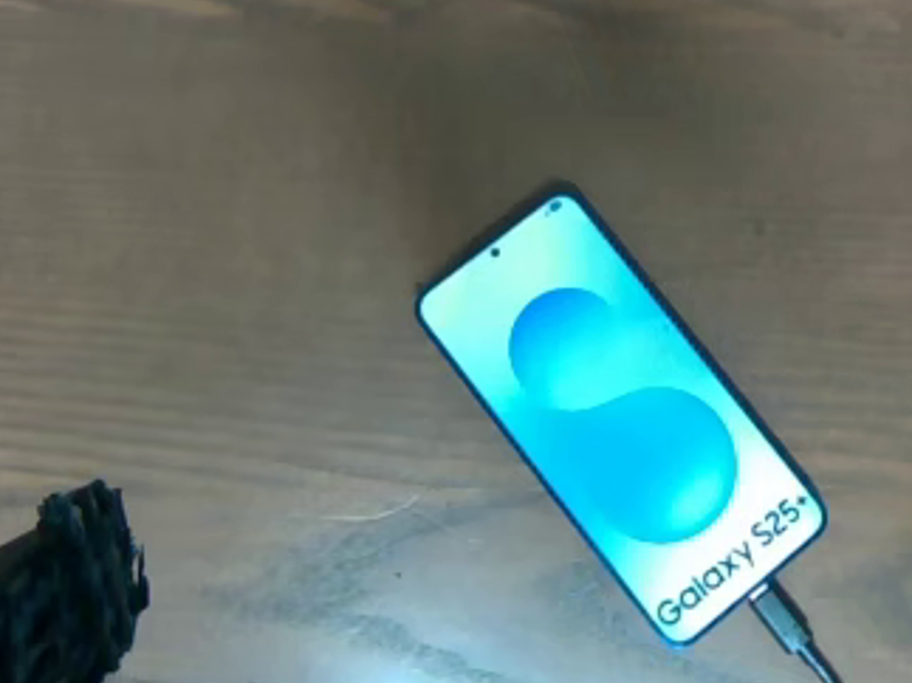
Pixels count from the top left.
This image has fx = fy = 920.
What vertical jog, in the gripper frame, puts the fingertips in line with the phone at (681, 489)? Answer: Down 14.9 cm
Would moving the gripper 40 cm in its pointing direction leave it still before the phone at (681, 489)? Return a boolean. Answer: False
